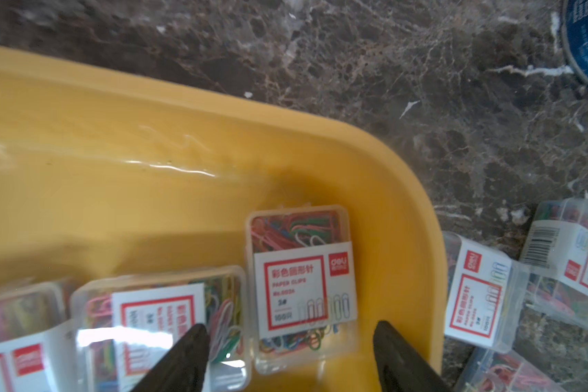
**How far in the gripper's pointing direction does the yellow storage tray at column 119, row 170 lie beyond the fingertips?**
1.9 in

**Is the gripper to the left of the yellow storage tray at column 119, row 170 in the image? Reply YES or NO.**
NO

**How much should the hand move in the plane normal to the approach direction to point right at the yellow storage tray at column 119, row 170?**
left: 3.5 in and up: 2.0 in

